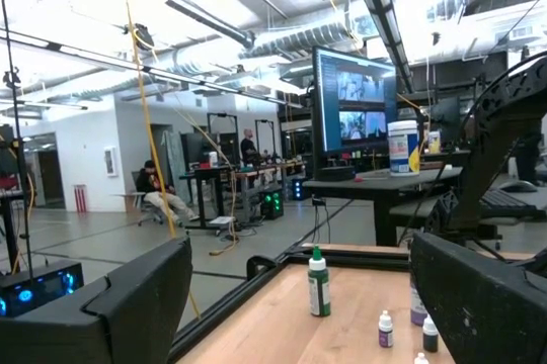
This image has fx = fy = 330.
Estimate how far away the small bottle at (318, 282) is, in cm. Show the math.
Actual size ≈ 11.7 cm
Edge pixels: (317, 246), (320, 315)
Apparent size = √((320 - 317)² + (315 - 246)²) = 69 px
Distance from the camera = focal length · actual size / apparent size = 330 · 11.7 / 69 = 56.0 cm
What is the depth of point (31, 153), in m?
5.91
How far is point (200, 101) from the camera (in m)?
5.70
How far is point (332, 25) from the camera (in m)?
3.95
